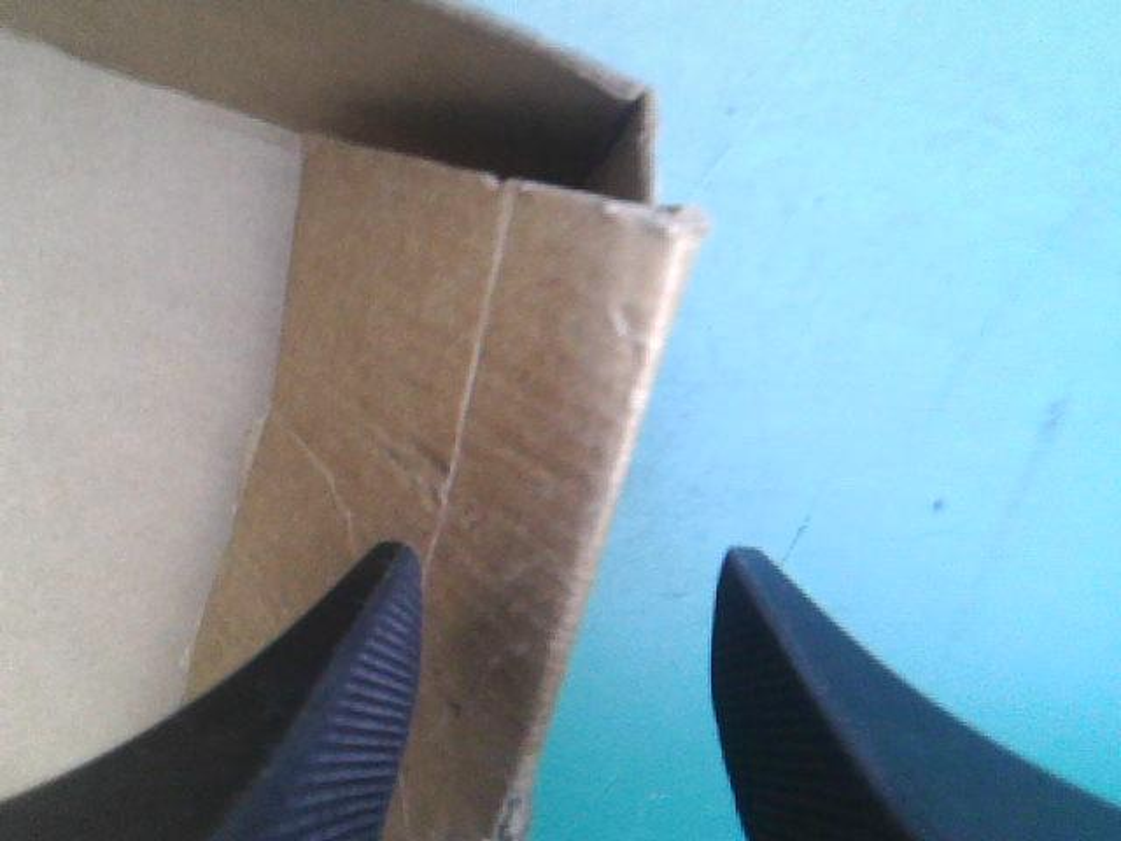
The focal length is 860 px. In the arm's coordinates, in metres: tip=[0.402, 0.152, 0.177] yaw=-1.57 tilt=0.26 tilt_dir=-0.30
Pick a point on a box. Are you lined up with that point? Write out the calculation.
Box: pixel (487, 270)
Where the gripper would land: (567, 607)
Offset right in the image ~ -0.012 m
Offset up in the image ~ 0.047 m
Image right, in the arm's axes = (cos(yaw), sin(yaw)) = (cos(-1.57), sin(-1.57)) = (0.001, -1.000)
Image up, in the arm's axes = (-sin(yaw), cos(yaw)) = (1.000, 0.001)
Move = offset right * image right + offset up * image up = -0.012 * (0.001, -1.000) + 0.047 * (1.000, 0.001) = (0.047, 0.012) m
Goal = tip + move = (0.402, 0.152) + (0.047, 0.012) = (0.449, 0.164) m
Length of the move = sqrt(0.047**2 + 0.012**2) = 0.049 m
Lined up (within 0.02 m)? 0.049 >= 0.02, so no
